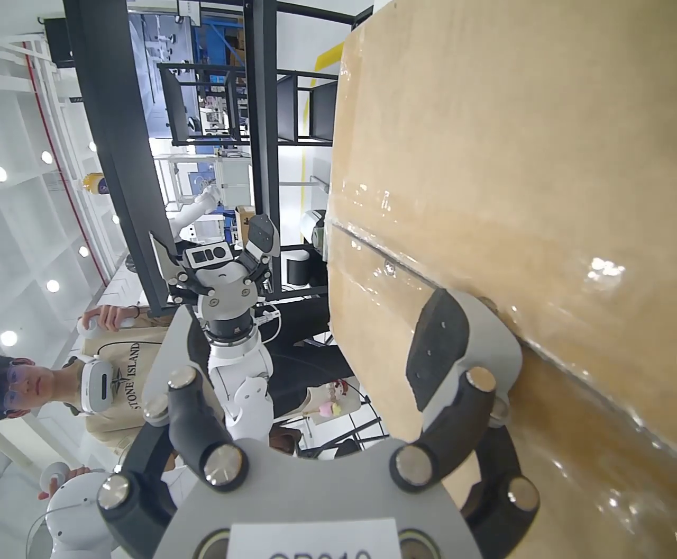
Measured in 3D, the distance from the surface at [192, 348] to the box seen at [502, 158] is 12.6 centimeters.
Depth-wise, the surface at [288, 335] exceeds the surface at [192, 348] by 79.4 centimeters.
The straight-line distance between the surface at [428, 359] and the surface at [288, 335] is 83.6 centimeters.
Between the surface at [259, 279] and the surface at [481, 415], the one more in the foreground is the surface at [481, 415].
